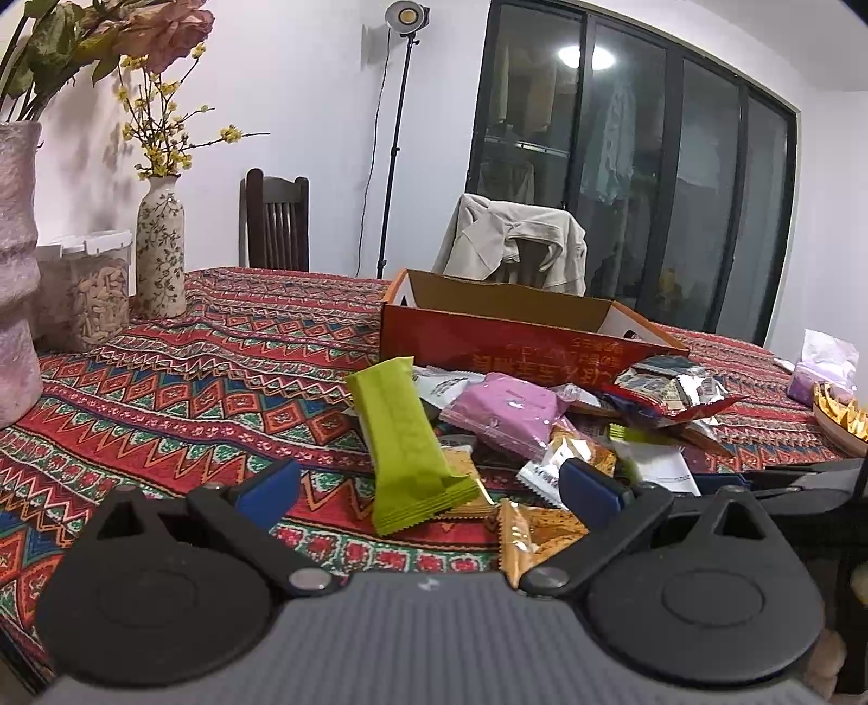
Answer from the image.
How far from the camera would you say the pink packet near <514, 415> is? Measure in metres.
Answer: Looking through the camera, the pink packet near <514, 415> is about 0.263 metres away.
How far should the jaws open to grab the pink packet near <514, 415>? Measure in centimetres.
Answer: The width of the pink packet near <514, 415> is 6.6 centimetres.
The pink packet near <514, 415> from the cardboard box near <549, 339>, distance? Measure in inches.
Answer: As the crow flies, the pink packet near <514, 415> to the cardboard box near <549, 339> is 5.2 inches.
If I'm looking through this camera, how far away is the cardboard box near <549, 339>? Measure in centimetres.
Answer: The estimated depth of the cardboard box near <549, 339> from the camera is 36.7 centimetres.
